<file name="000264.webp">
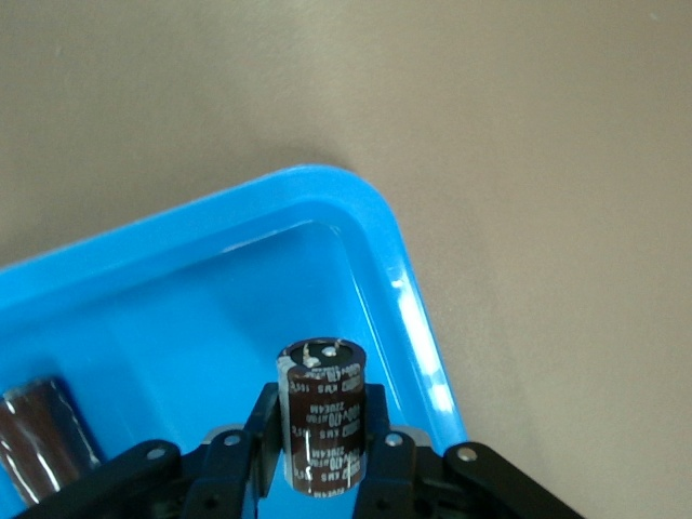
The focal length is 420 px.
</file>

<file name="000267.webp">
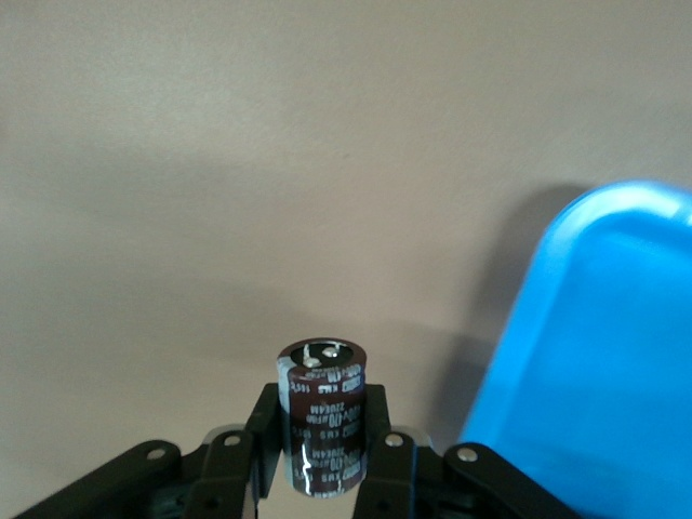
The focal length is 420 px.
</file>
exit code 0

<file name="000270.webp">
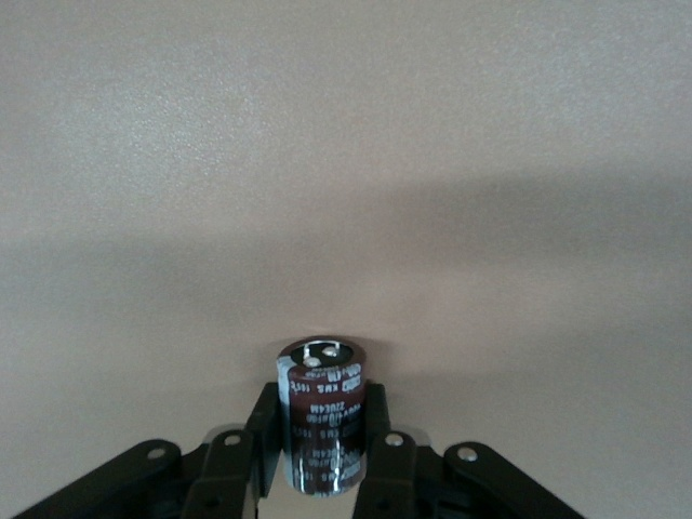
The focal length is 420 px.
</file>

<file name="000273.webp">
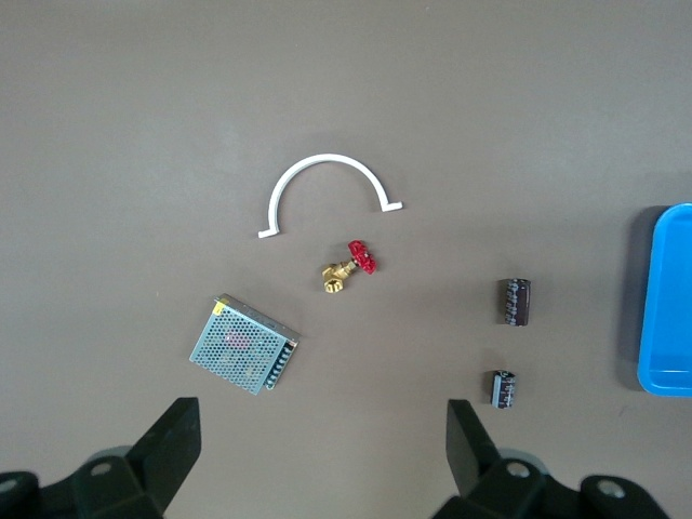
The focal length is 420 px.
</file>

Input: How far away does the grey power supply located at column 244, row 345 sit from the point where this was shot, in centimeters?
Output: Along the camera's viewing axis, the grey power supply located at column 244, row 345 is 59.3 cm out.
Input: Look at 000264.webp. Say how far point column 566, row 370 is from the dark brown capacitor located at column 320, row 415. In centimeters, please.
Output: Between point column 566, row 370 and the dark brown capacitor located at column 320, row 415, the distance is 15.3 cm.
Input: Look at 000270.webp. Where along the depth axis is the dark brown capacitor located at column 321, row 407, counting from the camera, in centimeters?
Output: The camera is separated from the dark brown capacitor located at column 321, row 407 by 13.1 cm.
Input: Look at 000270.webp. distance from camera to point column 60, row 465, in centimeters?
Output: The distance from the camera to point column 60, row 465 is 18.2 cm.
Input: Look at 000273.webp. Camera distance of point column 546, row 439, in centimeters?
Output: Judging by eye, point column 546, row 439 is 62.5 cm from the camera.
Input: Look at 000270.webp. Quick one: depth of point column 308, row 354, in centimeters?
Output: Measured from the camera, point column 308, row 354 is 14.2 cm away.
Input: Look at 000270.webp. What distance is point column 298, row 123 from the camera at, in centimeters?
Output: From the lens, point column 298, row 123 is about 14.2 cm away.
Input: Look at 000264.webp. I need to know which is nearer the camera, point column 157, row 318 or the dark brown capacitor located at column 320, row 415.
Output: Of point column 157, row 318 and the dark brown capacitor located at column 320, row 415, nearest the camera position is the dark brown capacitor located at column 320, row 415.
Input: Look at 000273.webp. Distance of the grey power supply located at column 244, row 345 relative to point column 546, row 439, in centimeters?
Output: In the real scene, point column 546, row 439 and the grey power supply located at column 244, row 345 are separated by 47.0 cm, point to point.
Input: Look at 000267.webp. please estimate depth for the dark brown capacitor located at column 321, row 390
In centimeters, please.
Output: The dark brown capacitor located at column 321, row 390 sits 12.8 cm from the camera.
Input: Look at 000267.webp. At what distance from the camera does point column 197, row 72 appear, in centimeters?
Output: The distance from the camera to point column 197, row 72 is 22.5 cm.
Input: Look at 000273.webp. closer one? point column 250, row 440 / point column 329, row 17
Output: Comparing point column 250, row 440 and point column 329, row 17, the smaller distance from the camera belongs to point column 329, row 17.
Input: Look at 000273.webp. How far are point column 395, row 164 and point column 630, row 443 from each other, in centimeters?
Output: The direct distance between point column 395, row 164 and point column 630, row 443 works out to 54.2 cm.
